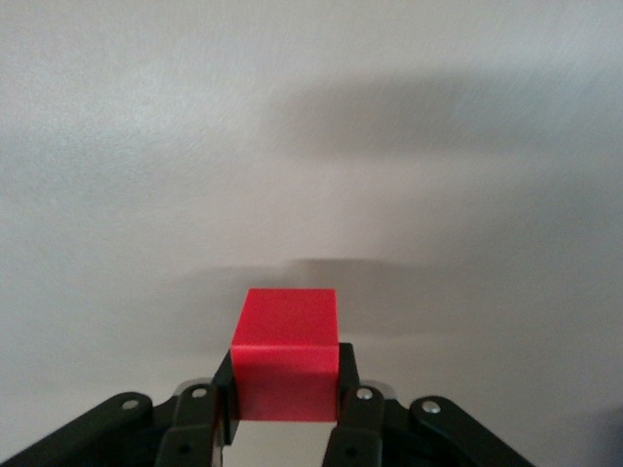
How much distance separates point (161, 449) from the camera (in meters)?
0.088

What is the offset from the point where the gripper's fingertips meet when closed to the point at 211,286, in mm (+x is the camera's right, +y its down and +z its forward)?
(-38, -39, 12)

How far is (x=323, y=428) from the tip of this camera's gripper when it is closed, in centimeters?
5.8

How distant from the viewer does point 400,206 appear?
0.529ft

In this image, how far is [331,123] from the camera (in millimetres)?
152

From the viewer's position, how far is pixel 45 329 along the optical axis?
7.35 inches

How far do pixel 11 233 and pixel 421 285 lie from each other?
0.617 ft

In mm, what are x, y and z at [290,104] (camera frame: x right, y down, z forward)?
(-9, -53, 150)

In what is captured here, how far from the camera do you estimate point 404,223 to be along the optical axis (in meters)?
0.164

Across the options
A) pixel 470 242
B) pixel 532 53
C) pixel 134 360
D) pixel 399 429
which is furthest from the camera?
pixel 134 360

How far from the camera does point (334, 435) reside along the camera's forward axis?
0.301ft

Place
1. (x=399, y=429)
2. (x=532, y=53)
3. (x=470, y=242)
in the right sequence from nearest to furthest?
(x=399, y=429)
(x=532, y=53)
(x=470, y=242)

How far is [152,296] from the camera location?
17.9cm

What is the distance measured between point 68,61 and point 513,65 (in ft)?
0.566

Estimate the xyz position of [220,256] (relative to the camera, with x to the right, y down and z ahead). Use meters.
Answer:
(-0.043, 0.008, 0.171)

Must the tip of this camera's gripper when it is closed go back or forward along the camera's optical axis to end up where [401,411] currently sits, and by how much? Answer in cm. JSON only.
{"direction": "back", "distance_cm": 4.8}

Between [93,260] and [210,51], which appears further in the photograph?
[93,260]

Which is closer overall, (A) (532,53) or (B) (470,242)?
(A) (532,53)

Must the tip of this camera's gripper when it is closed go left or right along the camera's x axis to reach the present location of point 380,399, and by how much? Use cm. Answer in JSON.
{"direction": "right", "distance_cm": 3.0}

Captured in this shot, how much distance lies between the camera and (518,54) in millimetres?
141

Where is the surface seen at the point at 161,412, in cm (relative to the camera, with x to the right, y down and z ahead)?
(-4.7, 5.4, 11.6)

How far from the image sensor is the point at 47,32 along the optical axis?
0.144 metres

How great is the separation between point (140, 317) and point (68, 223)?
54 mm

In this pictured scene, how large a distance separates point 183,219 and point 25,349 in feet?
0.371

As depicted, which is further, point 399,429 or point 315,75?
point 315,75

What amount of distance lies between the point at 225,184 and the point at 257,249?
0.105 feet

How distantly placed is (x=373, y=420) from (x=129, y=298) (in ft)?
0.430
